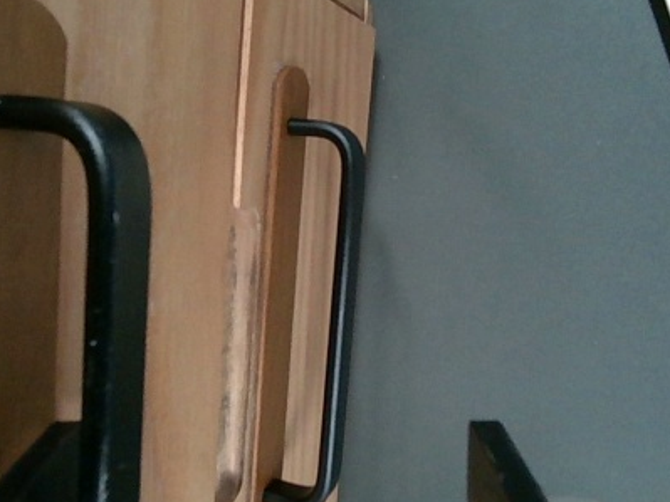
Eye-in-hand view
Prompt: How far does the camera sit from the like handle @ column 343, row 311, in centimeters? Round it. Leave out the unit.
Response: 27

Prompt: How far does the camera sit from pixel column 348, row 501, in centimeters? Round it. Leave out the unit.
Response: 43

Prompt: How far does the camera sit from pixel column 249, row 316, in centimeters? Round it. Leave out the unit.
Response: 27

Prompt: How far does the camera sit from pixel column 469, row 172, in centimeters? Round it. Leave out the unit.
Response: 38

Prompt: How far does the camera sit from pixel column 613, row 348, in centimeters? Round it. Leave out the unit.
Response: 36

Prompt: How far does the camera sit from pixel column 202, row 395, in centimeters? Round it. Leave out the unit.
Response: 24

